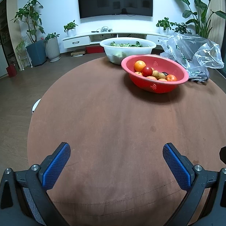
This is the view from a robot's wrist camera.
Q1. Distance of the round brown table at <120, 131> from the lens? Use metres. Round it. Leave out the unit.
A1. 0.21

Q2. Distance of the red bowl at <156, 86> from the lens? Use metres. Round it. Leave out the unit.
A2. 0.24

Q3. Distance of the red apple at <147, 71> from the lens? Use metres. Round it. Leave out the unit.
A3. 0.28

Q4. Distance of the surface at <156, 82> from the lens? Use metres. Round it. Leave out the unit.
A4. 0.22

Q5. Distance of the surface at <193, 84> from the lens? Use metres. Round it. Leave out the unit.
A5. 0.32

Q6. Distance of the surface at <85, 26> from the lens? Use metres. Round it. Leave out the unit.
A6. 1.63

